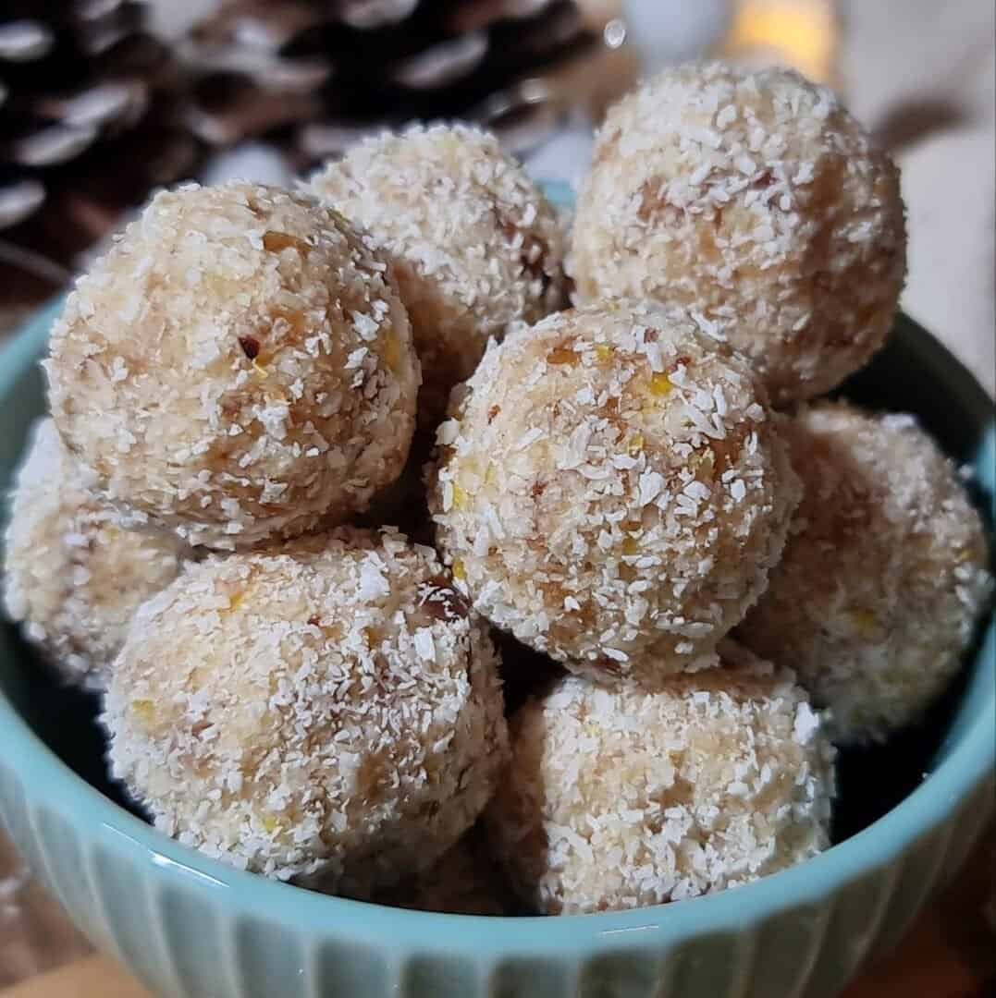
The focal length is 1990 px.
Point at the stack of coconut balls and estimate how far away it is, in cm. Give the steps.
Pixel: (523, 512)
Endpoints: (13, 602), (916, 428)
Size in pixels = sqrt((916 - 13)^2 + (602 - 428)^2) = 920 px
True size ≈ 7.9 cm
Distance = focal length * true size / size in pixels = 1990 * 7.9 / 920 = 17.1 cm
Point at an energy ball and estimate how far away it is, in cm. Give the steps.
Pixel: (311, 711)
Endpoints: (107, 699), (502, 720)
Size in pixels = sqrt((502 - 107)^2 + (720 - 699)^2) = 396 px
True size ≈ 3.3 cm
Distance = focal length * true size / size in pixels = 1990 * 3.3 / 396 = 16.6 cm
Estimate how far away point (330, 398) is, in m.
0.167
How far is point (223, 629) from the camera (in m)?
0.167
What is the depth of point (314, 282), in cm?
16.9
